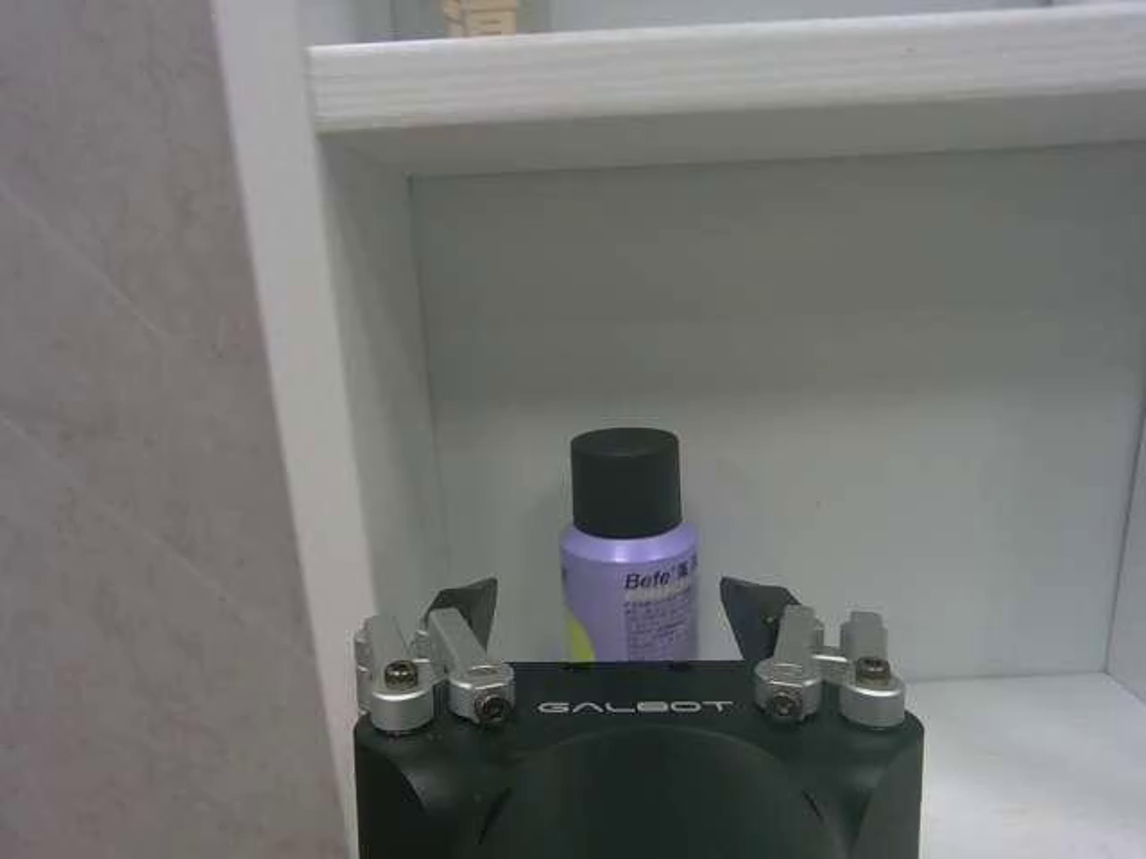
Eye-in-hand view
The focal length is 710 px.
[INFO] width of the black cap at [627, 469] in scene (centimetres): 3.1
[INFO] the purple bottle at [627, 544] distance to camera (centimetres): 20.4
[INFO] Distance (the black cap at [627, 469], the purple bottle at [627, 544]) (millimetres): 22
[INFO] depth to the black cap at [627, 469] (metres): 0.201
